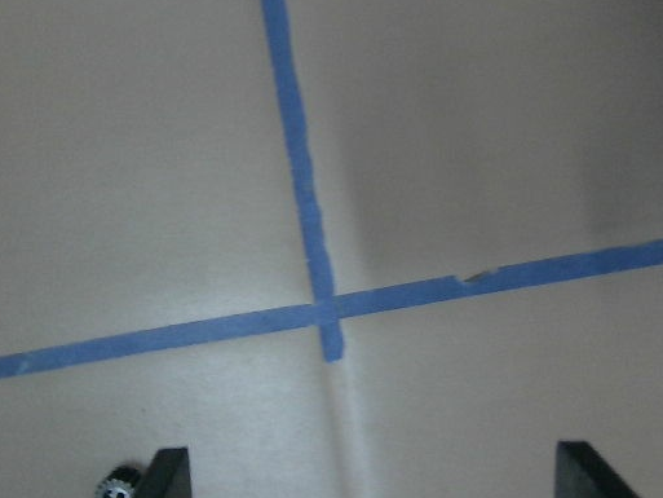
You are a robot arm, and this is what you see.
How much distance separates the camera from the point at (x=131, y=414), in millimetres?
269 millimetres
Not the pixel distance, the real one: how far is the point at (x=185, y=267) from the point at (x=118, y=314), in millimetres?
38 millimetres
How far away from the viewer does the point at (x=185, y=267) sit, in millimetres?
258 millimetres
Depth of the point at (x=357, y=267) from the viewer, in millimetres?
251 millimetres
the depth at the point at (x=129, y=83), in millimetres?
250 millimetres
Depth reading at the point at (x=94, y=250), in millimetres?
261 millimetres
